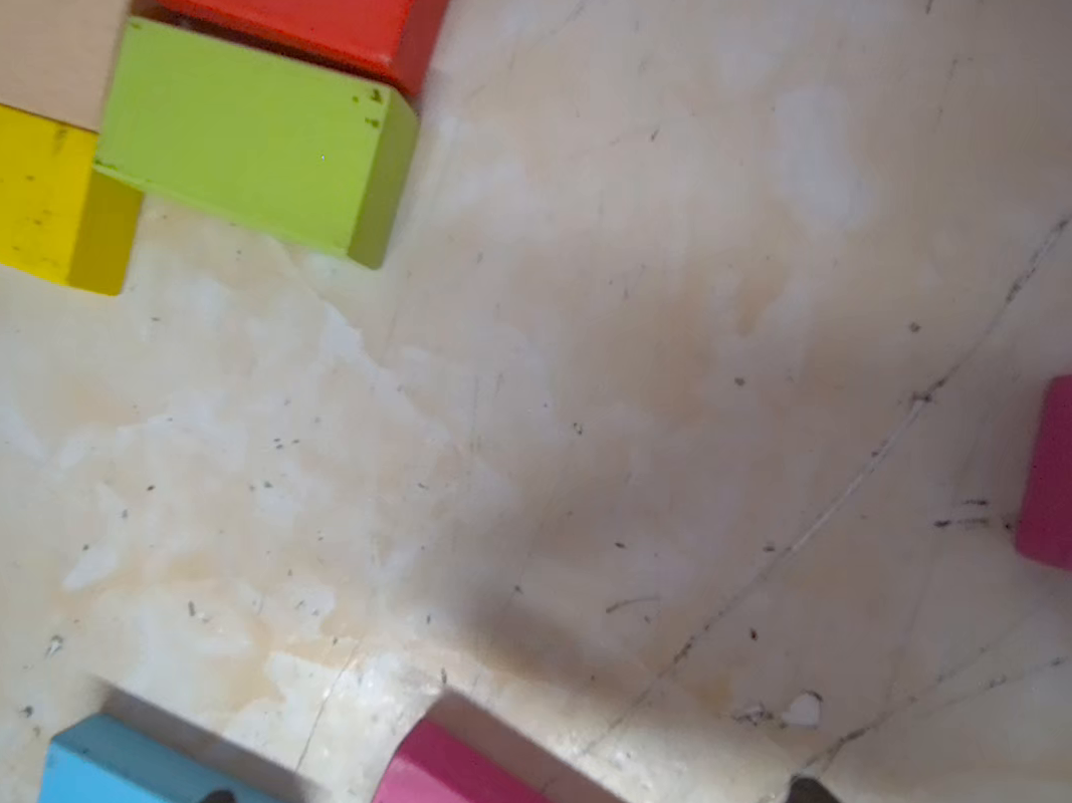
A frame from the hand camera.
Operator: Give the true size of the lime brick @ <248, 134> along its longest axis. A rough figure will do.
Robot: 6 centimetres
